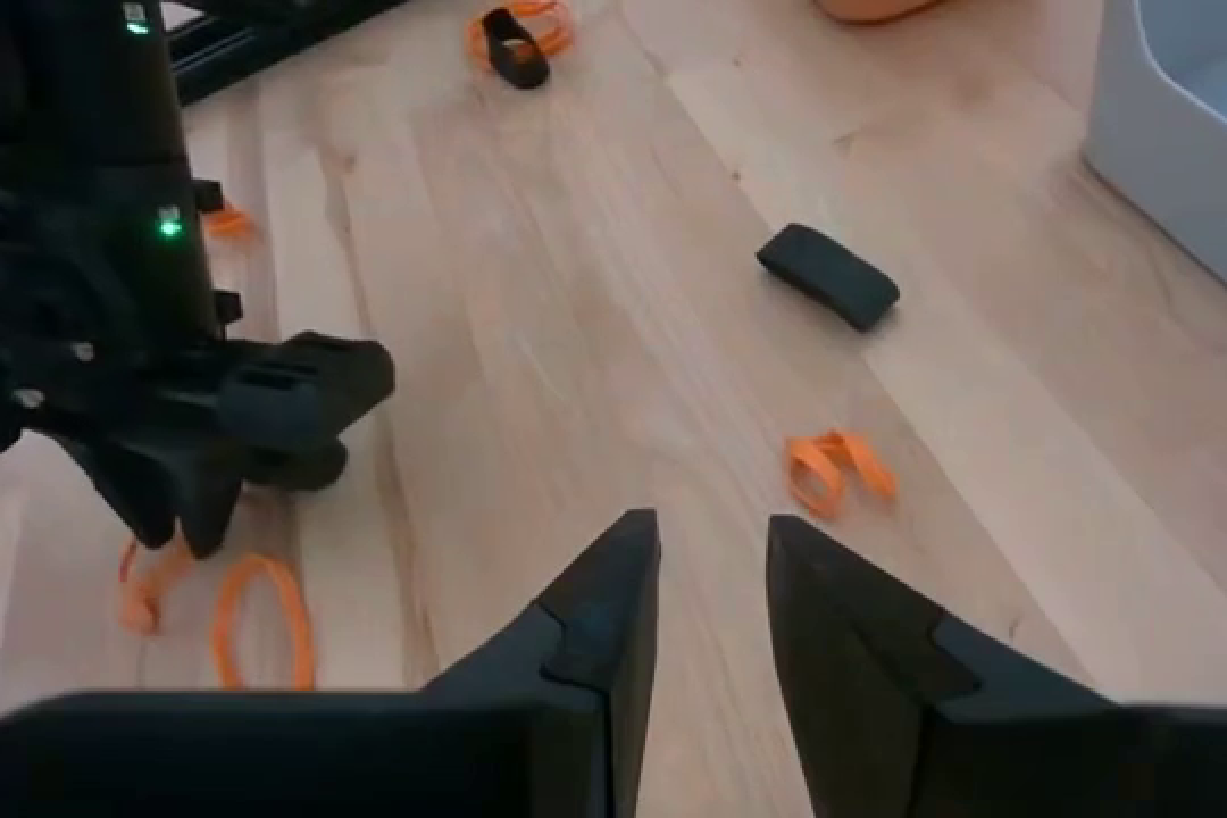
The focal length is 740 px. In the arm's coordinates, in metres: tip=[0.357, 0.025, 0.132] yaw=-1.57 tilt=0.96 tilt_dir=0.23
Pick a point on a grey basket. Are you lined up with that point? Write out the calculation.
Grey basket: at (1194, 53)
Spot straight below the gripper: (825, 712)
Gap right in the image ≈ 0.176 m
Gap up in the image ≈ 0.239 m
Image right, in the arm's axes = (cos(yaw), sin(yaw)) = (cos(-1.57), sin(-1.57)) = (0.001, -1.000)
Image up, in the arm's axes = (-sin(yaw), cos(yaw)) = (1.000, 0.001)
Move = gap right × image right + gap up × image up = 0.176 × (0.001, -1.000) + 0.239 × (1.000, 0.001) = (0.239, -0.176) m
Target = tip + move = (0.357, 0.025) + (0.239, -0.176) = (0.596, -0.151) m
Length of the move = √(0.239² + (-0.176)²) = 0.297 m
Lined up (within 0.02 m)? 0.297 ≥ 0.02, so no
